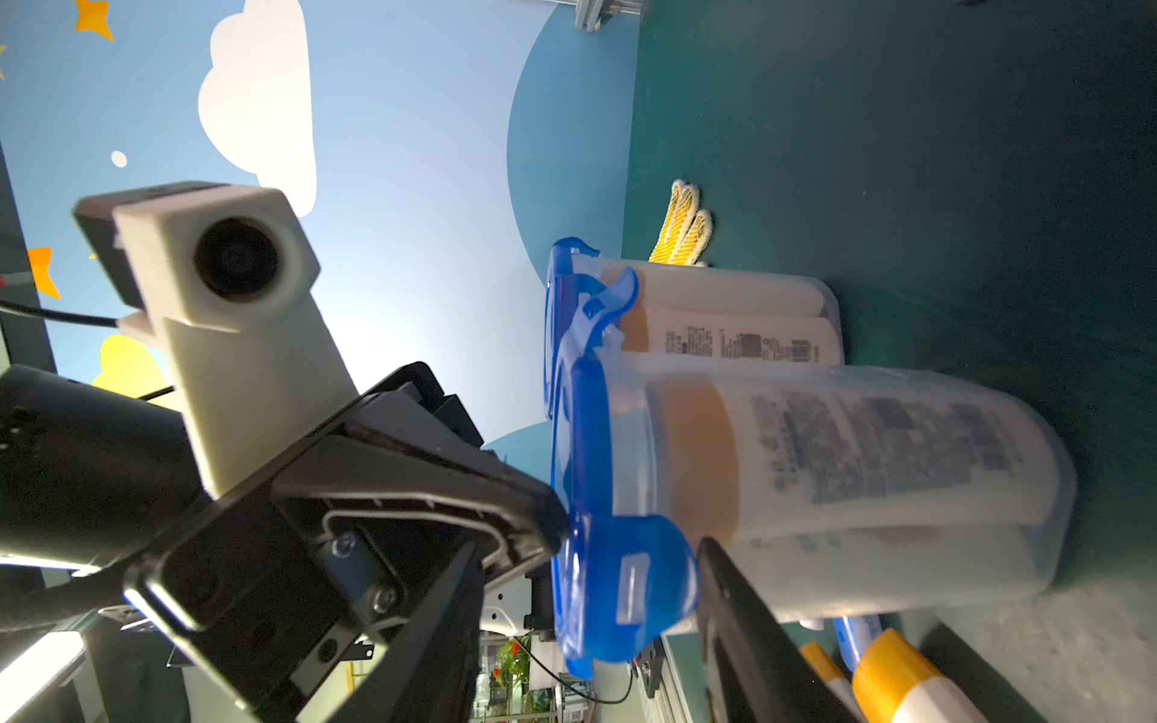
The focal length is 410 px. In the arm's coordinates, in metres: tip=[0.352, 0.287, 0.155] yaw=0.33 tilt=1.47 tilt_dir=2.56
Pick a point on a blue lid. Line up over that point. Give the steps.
Blue lid: at (624, 570)
Where the gripper would land: (661, 570)
Error right in the image: about 0.001 m
Error up in the image: about 0.001 m
Image right, in the arm's axes = (cos(yaw), sin(yaw)) = (cos(0.33), sin(0.33)) = (0.946, 0.324)
Image up, in the arm's axes = (-sin(yaw), cos(yaw)) = (-0.324, 0.946)
Move = error right * image right + error up * image up = 0.001 * (0.946, 0.324) + 0.001 * (-0.324, 0.946) = (0.001, 0.001) m
New position = tip + move = (0.352, 0.287) + (0.001, 0.001) = (0.353, 0.288) m
Distance to move = sqrt(0.001^2 + 0.001^2) = 0.001 m
Lined up before moving (within 0.02 m)? 0.001 < 0.02, so yes
